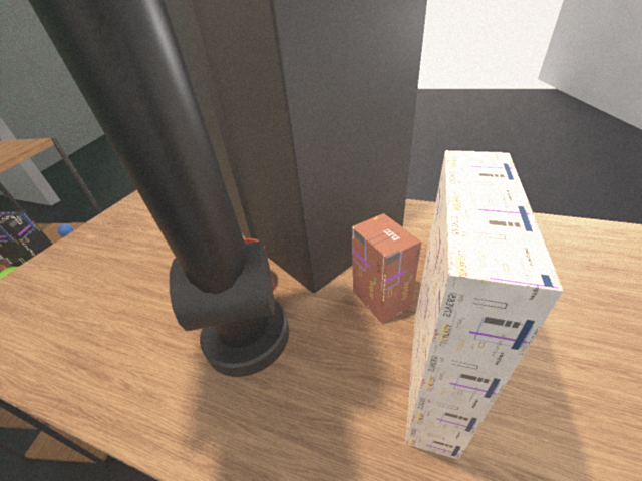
Q: What's the distance to the box at [475, 300] from the camera position (cm)?
A: 19.7 centimetres
Q: What's the distance to pixel [156, 145] from the camera position (cm)?
A: 25.0 centimetres
Q: What's the distance to pixel [289, 299] from the camera position (cm)?
A: 57.4 centimetres
Q: What's the distance to pixel [92, 323] from the camera position (cm)?
A: 56.8 centimetres
